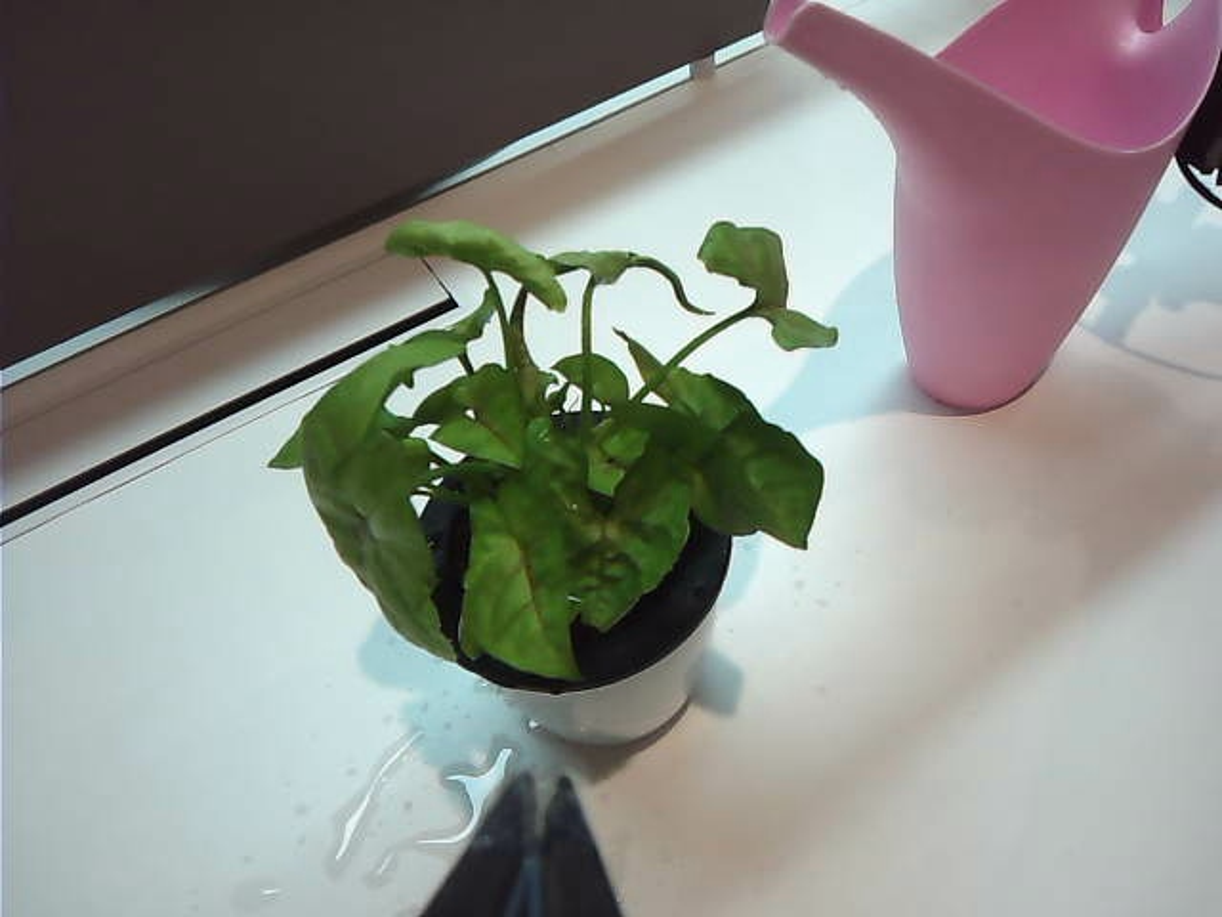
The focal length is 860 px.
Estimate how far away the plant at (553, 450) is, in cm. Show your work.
True size ~ 17.3 cm
Endpoints: (279, 450), (806, 450)
Size in the image = 806 - 279 = 527 px
Depth = focal length * true size / size in the image = 860 * 17.3 / 527 = 28.2 cm
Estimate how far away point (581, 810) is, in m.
0.41
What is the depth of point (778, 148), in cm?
72.1
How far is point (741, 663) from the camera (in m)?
0.45
